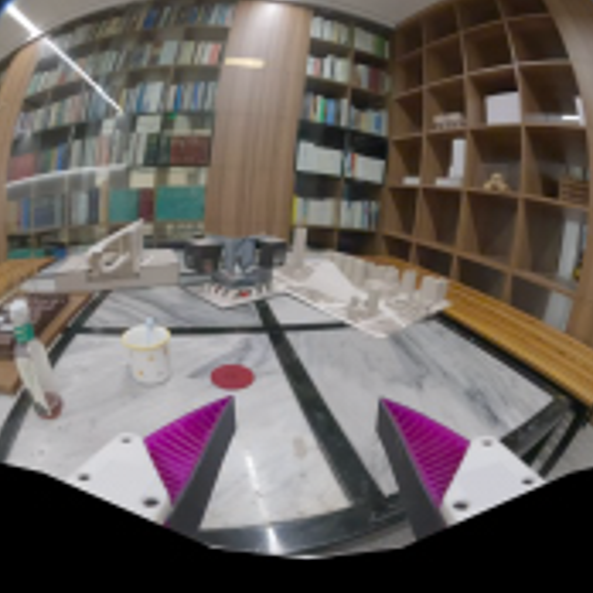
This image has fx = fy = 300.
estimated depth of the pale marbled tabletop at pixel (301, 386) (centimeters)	57
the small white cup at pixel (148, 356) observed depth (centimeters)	49
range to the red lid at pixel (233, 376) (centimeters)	59
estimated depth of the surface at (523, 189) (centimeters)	128
